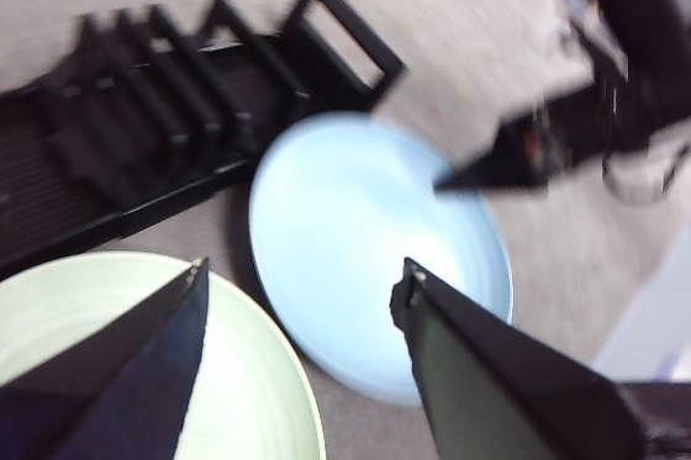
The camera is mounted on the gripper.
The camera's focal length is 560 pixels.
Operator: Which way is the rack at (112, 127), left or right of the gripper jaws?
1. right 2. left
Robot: 2
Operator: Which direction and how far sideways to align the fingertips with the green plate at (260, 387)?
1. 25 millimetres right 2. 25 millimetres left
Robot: 2
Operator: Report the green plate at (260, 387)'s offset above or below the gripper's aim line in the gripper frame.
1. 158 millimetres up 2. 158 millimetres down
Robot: 2
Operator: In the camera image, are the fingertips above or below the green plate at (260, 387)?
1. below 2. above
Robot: 2
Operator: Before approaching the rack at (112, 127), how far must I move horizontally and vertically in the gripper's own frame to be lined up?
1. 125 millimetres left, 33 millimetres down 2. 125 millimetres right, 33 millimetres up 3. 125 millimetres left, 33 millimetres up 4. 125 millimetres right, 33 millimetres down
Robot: 1
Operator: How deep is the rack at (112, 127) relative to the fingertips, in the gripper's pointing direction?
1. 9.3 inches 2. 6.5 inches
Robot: 1
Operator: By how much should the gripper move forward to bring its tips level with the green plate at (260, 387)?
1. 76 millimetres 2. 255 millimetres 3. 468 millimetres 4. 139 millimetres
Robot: 4
